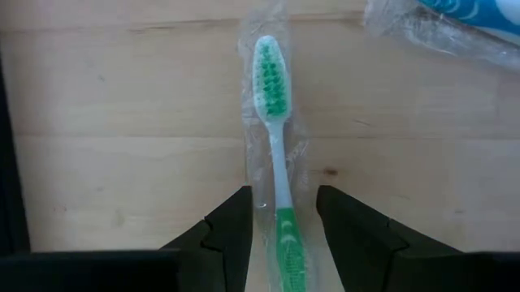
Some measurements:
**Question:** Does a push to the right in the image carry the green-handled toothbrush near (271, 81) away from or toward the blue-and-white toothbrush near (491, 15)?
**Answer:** Toward.

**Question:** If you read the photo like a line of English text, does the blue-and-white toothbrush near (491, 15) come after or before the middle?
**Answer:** After.

